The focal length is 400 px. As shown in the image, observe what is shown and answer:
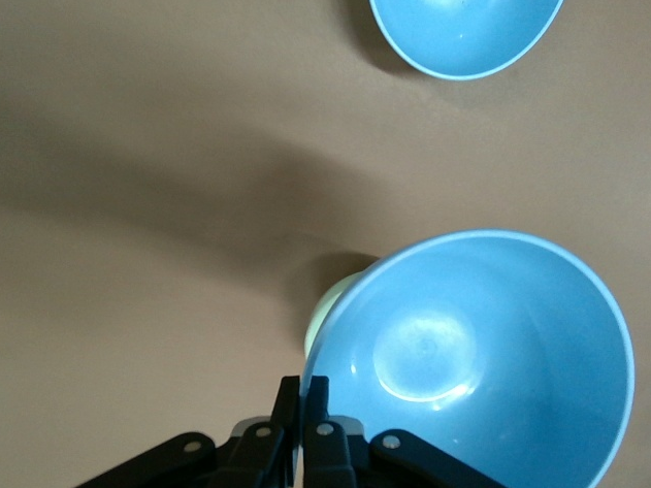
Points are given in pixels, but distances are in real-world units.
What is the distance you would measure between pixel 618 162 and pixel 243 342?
1.345ft

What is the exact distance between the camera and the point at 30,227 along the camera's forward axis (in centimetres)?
33.9

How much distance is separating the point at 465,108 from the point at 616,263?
0.841ft

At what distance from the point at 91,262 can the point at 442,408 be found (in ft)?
1.054

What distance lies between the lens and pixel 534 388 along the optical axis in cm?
17.7

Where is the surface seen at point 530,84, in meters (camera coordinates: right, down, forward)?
(0.175, -0.136, 0.338)

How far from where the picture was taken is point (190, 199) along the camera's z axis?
0.346 meters

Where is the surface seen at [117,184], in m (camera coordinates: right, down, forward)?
(-0.173, -0.050, 0.333)

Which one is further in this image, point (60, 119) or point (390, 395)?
point (60, 119)

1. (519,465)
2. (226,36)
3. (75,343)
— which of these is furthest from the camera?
(75,343)

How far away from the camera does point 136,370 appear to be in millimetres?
415

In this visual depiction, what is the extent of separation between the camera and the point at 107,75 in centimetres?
29.9

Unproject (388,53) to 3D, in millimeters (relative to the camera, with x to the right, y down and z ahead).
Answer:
(50, -151, 315)

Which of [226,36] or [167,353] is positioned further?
[167,353]

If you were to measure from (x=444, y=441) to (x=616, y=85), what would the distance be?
34.6 cm

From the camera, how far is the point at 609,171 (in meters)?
0.381

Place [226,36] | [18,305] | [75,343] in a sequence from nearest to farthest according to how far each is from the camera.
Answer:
[226,36] → [18,305] → [75,343]

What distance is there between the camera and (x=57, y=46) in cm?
28.8

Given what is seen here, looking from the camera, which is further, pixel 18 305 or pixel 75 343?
pixel 75 343

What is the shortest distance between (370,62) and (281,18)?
7.6cm

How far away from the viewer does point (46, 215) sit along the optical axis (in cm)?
33.7

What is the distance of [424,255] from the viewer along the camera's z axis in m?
0.178

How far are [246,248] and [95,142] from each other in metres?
0.148
